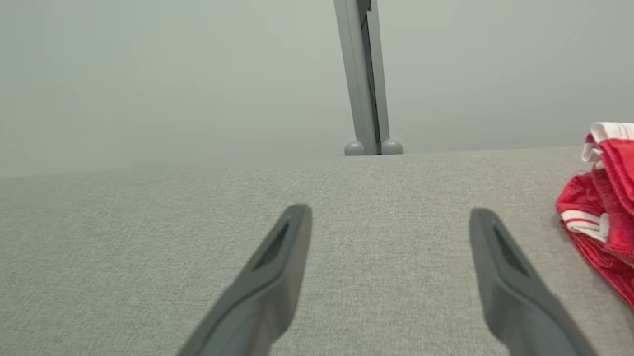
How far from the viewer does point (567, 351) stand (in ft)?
0.193

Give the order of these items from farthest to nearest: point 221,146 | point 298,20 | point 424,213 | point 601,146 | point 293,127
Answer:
point 221,146, point 293,127, point 298,20, point 424,213, point 601,146

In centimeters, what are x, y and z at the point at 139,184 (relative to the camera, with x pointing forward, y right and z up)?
(49.1, -19.5, -0.8)

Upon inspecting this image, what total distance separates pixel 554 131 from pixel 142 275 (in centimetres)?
63.8

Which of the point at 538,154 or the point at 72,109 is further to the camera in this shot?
the point at 72,109

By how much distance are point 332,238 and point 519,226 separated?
14.8 cm

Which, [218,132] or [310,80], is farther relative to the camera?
[218,132]

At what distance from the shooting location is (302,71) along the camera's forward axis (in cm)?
71.3

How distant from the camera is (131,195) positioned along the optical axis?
46.6 cm

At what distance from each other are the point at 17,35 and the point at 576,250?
0.972m

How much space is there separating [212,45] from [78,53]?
0.863ft

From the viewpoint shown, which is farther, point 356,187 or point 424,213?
point 356,187

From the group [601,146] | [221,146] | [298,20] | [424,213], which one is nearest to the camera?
[601,146]

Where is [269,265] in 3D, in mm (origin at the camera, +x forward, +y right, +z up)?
(87, -10, -18)

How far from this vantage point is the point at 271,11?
0.675 m

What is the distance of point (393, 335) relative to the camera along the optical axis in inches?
9.06

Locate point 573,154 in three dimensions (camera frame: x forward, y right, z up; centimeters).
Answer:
(38.1, 26.6, 2.7)

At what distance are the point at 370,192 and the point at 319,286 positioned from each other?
12.5cm

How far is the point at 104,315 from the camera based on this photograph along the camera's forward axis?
0.300 m

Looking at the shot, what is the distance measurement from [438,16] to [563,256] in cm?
46.5

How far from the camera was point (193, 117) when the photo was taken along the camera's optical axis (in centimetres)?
82.3

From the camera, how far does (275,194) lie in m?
0.405

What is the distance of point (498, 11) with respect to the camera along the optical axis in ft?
1.878
